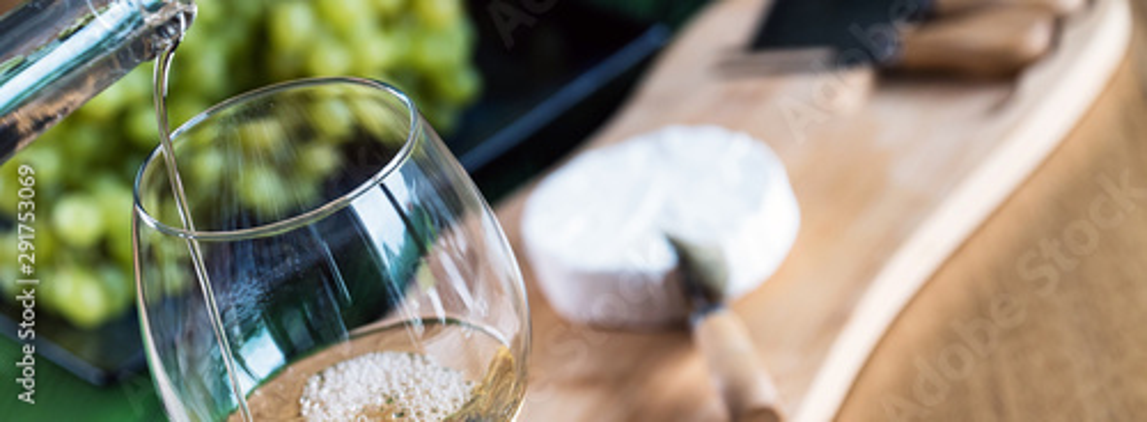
### I'm checking: the spot at pixel (962,278) further than 70 in from the camera? True or false?
false

### Work out how far the wooden knife handle at (980,42) is from the camera's viewpoint. (in inches) Reply in plain English.
The wooden knife handle at (980,42) is at a depth of 38.4 in.

### Is the spot at pixel (480,292) at less than 13 in from the camera? True or false?
false

### Compute the depth of the spot at pixel (425,3) in camera coordinates. (in inches) Reply in plain English.
The camera sees the spot at pixel (425,3) at a depth of 40.7 in.

### What distance separates the spot at pixel (636,37) from the camera in inches? Reply in plain English.
Measured from the camera, the spot at pixel (636,37) is 49.0 in away.

### If you stretched a string from the spot at pixel (636,37) straight to the wooden knife handle at (980,42), how long would it be in inches? Reply in plain English.
Taking depth into account, the spot at pixel (636,37) and the wooden knife handle at (980,42) are 12.6 in apart.

